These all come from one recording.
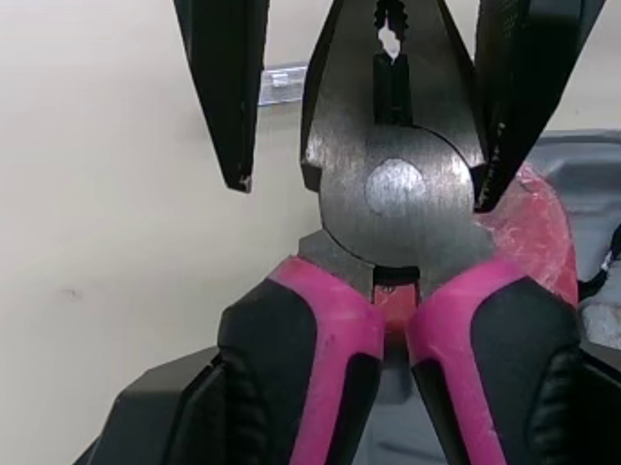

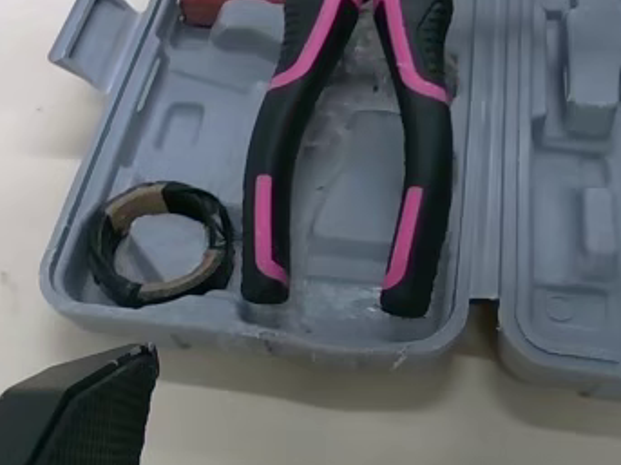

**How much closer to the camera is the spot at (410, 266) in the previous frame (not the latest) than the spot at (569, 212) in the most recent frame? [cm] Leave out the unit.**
12.5

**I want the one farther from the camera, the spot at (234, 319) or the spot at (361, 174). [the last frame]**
spot at (361, 174)

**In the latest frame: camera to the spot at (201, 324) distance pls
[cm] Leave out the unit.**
18.8

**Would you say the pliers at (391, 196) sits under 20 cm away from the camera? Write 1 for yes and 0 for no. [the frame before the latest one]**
1

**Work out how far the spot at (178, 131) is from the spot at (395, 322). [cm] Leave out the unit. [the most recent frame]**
10.4

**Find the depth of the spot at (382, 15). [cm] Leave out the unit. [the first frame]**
12.2

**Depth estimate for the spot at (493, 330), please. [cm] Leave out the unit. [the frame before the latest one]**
8.1

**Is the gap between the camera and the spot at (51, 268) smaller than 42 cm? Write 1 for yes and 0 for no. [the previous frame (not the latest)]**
1

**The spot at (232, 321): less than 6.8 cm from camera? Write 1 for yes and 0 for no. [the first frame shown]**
0

